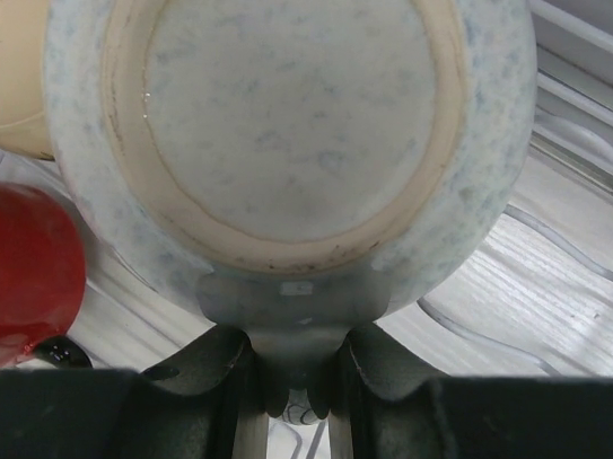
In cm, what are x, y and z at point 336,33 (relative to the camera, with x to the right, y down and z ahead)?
(0.6, -3.7, 8.3)

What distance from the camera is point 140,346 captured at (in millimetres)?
230

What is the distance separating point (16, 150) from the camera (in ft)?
0.492

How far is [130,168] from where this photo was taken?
0.087 meters

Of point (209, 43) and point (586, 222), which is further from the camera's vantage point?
point (586, 222)

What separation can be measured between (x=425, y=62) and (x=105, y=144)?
0.063 meters

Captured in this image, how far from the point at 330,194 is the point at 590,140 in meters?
0.159

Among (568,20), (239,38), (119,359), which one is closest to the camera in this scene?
(239,38)

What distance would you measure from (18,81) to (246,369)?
0.364ft

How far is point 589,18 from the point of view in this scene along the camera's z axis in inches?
7.16

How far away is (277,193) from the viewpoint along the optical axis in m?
0.088

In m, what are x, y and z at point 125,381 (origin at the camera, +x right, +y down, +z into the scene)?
(-0.014, 0.012, 0.034)

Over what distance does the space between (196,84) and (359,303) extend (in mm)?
55

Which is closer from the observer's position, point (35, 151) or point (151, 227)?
point (151, 227)

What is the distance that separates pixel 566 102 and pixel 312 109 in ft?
0.510

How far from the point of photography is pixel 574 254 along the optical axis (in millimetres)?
193

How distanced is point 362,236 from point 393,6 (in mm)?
43

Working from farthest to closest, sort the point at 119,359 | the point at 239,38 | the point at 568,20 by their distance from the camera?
1. the point at 119,359
2. the point at 568,20
3. the point at 239,38

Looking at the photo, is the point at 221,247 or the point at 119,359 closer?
the point at 221,247

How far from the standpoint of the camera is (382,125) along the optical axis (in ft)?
0.280

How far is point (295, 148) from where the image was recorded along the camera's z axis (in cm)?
8.7

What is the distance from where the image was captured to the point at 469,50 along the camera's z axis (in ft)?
0.266

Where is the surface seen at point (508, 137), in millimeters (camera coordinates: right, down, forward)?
(39, -18, 85)
